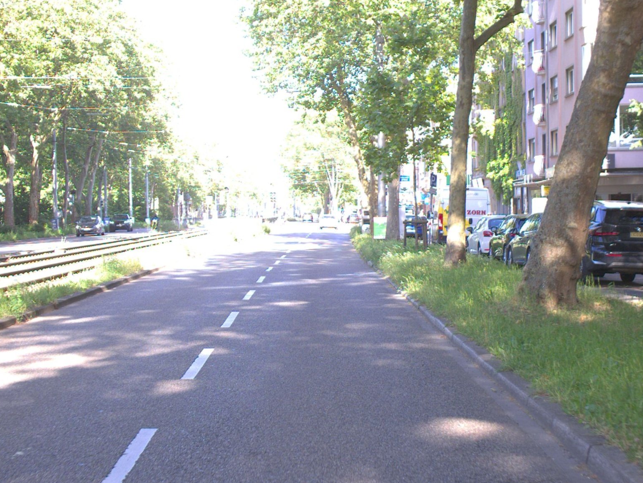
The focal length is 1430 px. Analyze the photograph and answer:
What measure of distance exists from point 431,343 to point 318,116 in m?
60.3

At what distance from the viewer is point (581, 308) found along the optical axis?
18636 mm

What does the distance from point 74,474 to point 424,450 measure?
233cm

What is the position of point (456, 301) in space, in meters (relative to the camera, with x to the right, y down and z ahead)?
(1.88, 0.83, 20.02)

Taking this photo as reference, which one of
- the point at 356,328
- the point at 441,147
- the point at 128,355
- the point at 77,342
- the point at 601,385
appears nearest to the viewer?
the point at 601,385

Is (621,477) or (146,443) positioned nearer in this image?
(621,477)

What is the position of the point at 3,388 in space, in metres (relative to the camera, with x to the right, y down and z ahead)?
(-2.71, 1.24, 12.23)

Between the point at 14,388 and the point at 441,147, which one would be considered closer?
the point at 14,388

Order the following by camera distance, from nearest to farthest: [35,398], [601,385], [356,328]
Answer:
1. [601,385]
2. [35,398]
3. [356,328]

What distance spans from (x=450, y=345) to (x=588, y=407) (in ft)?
21.8

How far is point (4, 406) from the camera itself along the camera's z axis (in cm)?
1122

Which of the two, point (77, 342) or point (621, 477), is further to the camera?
point (77, 342)

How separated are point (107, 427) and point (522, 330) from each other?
6224mm

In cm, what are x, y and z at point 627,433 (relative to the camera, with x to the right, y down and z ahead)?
(185, 115, 865)

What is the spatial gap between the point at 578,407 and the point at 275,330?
8.23 metres

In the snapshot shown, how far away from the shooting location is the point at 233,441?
31.4 ft

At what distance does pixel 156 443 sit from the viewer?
956 centimetres

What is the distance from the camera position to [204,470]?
8593 millimetres

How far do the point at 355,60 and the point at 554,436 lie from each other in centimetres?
5498

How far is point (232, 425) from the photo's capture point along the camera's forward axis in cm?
1028

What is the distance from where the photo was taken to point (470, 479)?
8.40 metres

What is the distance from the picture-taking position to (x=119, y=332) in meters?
18.0

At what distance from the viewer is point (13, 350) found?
1552 cm
